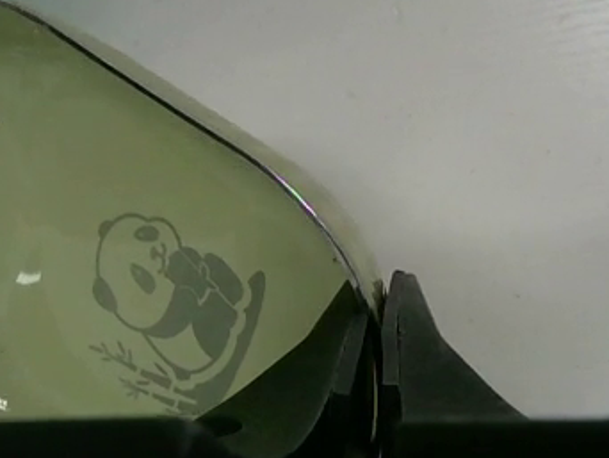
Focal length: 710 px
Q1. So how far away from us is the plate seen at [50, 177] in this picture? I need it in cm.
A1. 18.7 centimetres

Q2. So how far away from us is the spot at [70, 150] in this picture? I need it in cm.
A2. 18.1 centimetres

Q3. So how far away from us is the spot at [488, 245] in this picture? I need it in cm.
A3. 27.5 centimetres

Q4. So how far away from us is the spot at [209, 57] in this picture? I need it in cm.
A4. 32.2 centimetres

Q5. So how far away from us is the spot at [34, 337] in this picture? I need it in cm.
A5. 20.5 centimetres

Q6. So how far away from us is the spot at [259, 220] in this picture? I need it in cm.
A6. 16.3 centimetres

